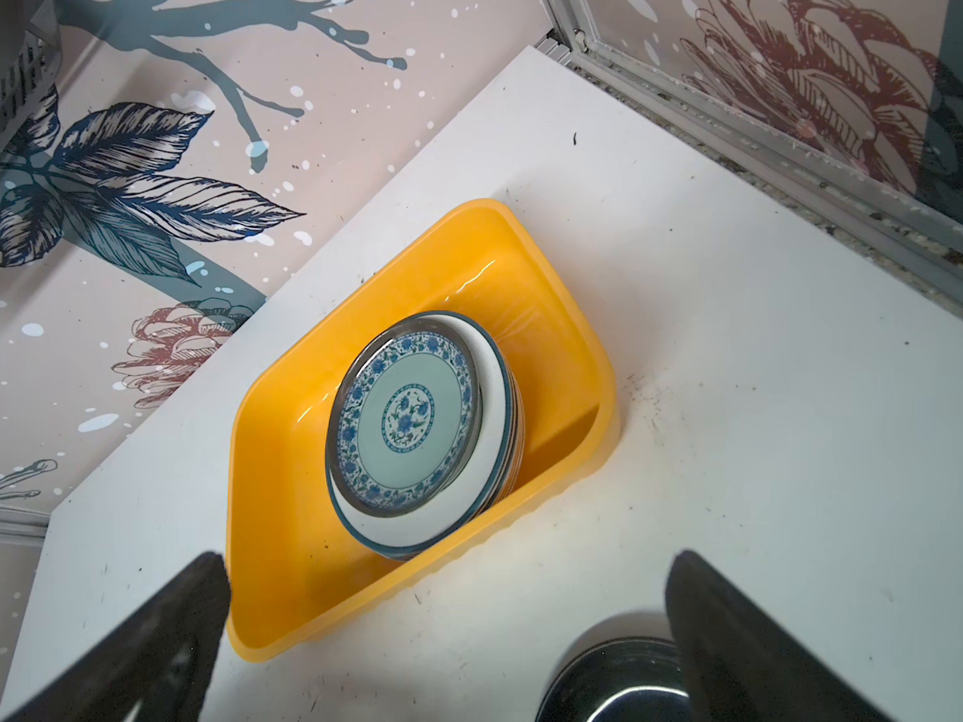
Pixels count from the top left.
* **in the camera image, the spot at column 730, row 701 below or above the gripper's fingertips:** below
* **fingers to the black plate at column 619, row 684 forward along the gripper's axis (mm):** 74
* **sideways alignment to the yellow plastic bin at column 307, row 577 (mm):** left by 132
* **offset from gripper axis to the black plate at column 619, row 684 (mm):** right by 94, down by 189
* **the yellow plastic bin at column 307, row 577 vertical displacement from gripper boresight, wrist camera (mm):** down by 294
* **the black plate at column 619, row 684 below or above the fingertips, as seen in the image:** below
